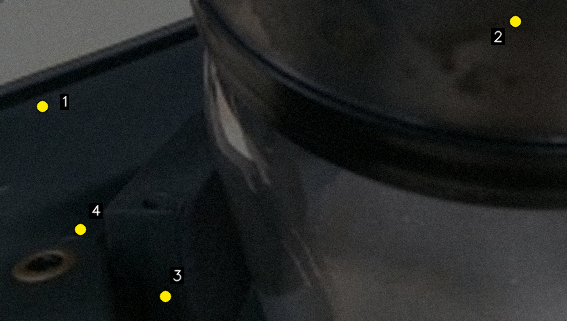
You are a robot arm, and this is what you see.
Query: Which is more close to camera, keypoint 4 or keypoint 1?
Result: Keypoint 4, it seems.
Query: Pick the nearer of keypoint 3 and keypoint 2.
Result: Closer: keypoint 2
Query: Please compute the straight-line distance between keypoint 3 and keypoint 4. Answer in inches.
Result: Roughly 6.5 inches.
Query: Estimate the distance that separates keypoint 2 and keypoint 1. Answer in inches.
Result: Somewhere around 10.5 inches.
